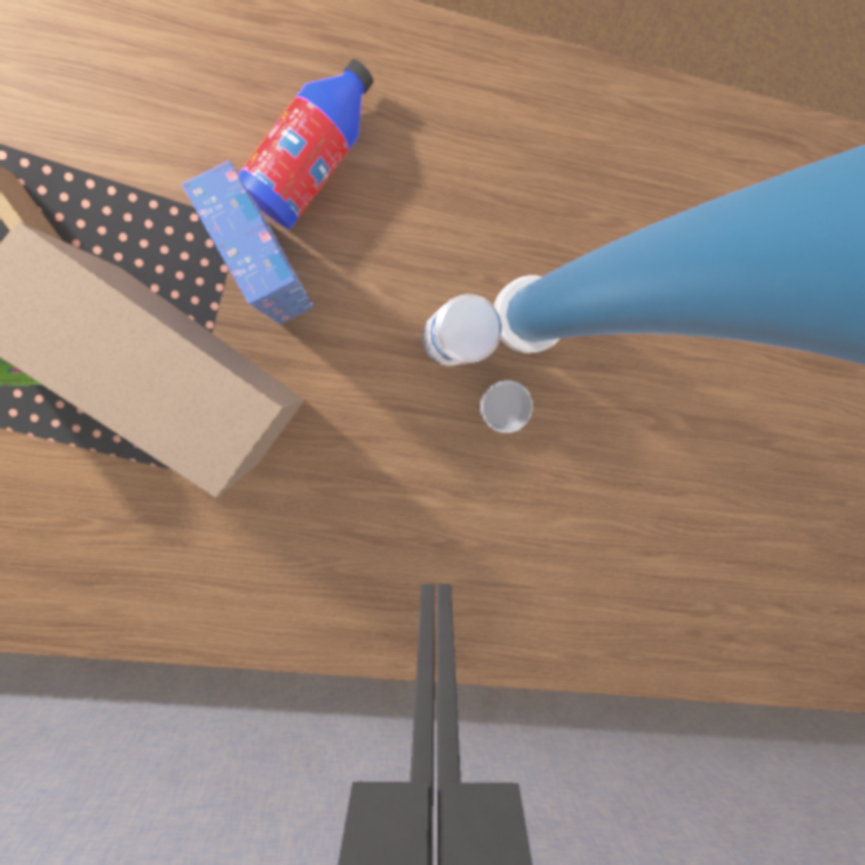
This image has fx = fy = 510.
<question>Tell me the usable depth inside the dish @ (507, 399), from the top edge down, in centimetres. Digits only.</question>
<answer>2.4</answer>
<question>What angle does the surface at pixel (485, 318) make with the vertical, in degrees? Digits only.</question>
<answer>90</answer>
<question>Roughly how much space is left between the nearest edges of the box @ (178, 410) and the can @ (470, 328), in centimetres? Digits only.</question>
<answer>15.4</answer>
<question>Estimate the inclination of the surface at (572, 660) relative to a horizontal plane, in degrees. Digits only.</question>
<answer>0</answer>
